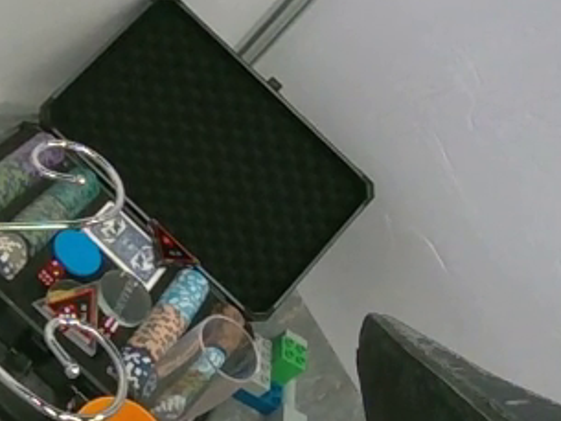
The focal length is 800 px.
Operator: camera distance: the surface at column 238, row 383 less than the surface at column 298, row 388?
A. Yes
B. No
Robot: A
Operator: Please tell me the depth of the surface at column 293, row 420 as seen from the camera.
A. 85 cm
B. 42 cm
C. 59 cm
D. 121 cm
Robot: A
Operator: How far is the surface at column 70, row 401 away from the surface at column 43, row 133?
A. 10 cm
B. 5 cm
C. 29 cm
D. 17 cm
Robot: C
Operator: Find the distance between the surface at column 543, row 188 and the camera.
A. 52 cm
B. 30 cm
C. 91 cm
Robot: C
Operator: Please report the distance between the lens and the surface at column 70, row 401.
A. 108 cm
B. 66 cm
C. 40 cm
D. 177 cm
Robot: B
Operator: Estimate the real-world distance between the surface at column 543, row 188 and the surface at column 298, row 388.
A. 52 cm
B. 34 cm
Robot: B
Operator: What's the length of the vector from the surface at column 293, row 420 to the surface at column 34, row 232?
A. 34 cm
B. 22 cm
Robot: A
